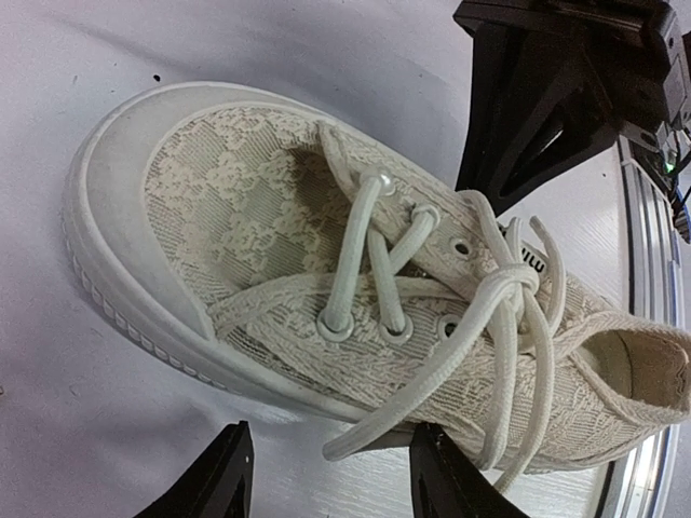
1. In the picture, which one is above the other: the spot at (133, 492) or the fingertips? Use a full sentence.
In the picture, the fingertips are above the spot at (133, 492).
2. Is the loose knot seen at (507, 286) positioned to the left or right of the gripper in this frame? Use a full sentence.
The side of the gripper that the loose knot seen at (507, 286) is on is the right.
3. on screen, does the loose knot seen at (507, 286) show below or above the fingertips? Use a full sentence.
The loose knot seen at (507, 286) appears above the fingertips in the image.
